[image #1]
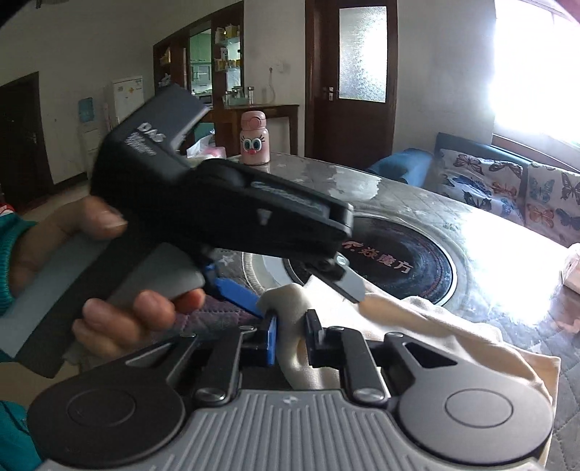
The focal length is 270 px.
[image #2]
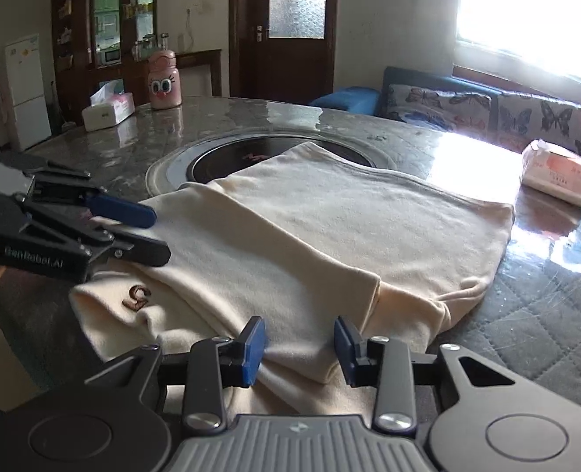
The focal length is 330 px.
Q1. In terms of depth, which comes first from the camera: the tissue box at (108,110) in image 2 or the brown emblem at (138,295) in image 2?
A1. Closer: the brown emblem

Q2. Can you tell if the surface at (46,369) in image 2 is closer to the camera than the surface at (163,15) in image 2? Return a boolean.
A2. true

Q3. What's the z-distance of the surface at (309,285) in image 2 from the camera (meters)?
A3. Maybe 0.191 meters.

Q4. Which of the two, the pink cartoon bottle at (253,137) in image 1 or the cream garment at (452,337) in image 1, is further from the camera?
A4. I'd go with the pink cartoon bottle.

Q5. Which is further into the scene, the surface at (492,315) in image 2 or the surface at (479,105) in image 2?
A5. That's the surface at (479,105) in image 2.

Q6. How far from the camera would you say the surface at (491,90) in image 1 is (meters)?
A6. Around 1.211 meters.

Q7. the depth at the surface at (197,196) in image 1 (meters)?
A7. Depth: 0.121 meters.

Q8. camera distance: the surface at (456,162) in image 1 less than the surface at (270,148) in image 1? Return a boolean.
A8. true

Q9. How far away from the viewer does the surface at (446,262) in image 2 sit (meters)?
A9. Somewhere near 0.225 meters.

